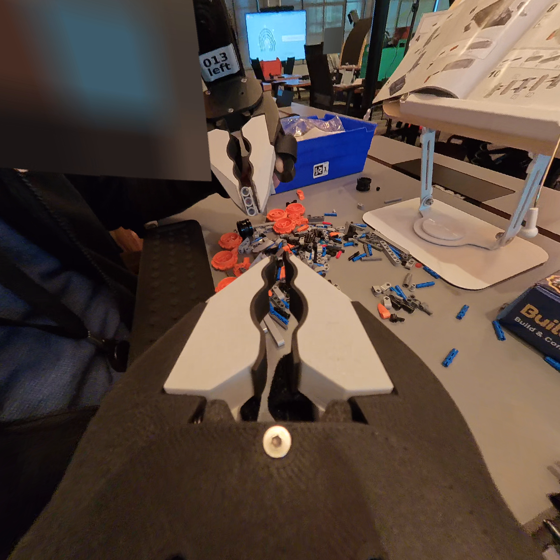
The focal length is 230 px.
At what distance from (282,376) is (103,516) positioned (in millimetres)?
193

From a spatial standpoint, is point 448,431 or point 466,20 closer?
point 448,431

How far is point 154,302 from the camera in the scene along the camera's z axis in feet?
0.957

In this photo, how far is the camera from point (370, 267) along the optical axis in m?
0.339

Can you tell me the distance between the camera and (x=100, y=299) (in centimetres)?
25.7

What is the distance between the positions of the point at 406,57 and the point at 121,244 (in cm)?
69.3

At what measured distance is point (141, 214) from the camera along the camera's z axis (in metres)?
0.410

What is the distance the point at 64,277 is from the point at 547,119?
17.90 inches

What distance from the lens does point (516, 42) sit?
248mm

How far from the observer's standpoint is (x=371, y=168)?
616 millimetres

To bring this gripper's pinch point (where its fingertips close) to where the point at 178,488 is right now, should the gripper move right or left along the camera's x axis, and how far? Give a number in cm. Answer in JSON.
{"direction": "left", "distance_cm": 1.9}

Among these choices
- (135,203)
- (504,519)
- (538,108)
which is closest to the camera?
(504,519)

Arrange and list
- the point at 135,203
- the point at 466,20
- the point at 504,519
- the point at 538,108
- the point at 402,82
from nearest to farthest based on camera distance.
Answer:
the point at 504,519, the point at 538,108, the point at 466,20, the point at 402,82, the point at 135,203

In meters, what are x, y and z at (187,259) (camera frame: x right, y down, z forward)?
(-0.138, -0.031, 0.352)

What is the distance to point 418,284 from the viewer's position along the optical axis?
0.302 m

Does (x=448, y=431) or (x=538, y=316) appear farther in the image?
(x=538, y=316)

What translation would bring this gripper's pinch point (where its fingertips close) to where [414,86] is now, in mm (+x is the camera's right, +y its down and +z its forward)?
(175, -238, 155)

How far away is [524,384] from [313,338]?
0.258 m

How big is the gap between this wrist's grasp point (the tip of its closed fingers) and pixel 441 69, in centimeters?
32.6

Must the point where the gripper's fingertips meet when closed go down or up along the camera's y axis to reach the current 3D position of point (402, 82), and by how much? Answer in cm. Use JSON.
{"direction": "up", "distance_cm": 27.1}

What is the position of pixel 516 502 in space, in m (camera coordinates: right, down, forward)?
(0.160, 0.150, 0.158)

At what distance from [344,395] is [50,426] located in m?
0.227

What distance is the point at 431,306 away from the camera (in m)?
0.281

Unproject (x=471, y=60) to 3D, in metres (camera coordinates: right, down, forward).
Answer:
(0.210, -0.241, 0.258)

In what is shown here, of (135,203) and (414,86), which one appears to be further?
(135,203)

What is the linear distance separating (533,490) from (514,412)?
5.3 cm

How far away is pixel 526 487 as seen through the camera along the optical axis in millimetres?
163
